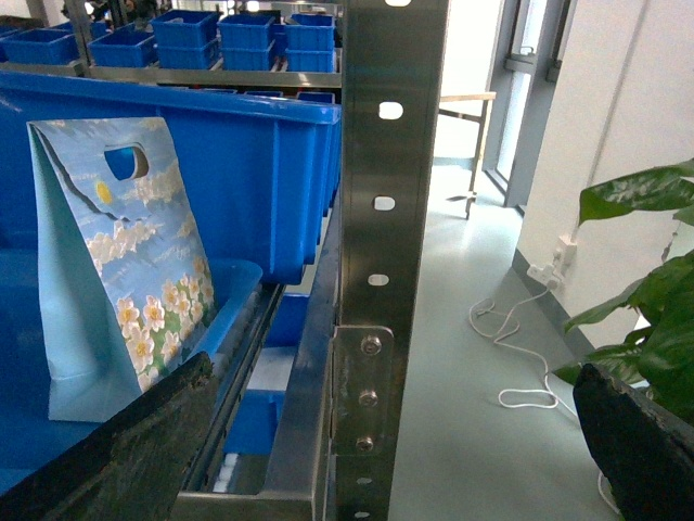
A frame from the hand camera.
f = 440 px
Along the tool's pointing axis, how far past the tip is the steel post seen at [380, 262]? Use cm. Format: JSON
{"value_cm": 15.9}
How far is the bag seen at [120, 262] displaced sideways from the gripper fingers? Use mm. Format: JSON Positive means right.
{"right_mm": -133}
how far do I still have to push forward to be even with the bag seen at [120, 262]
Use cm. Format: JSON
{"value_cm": 11.7}
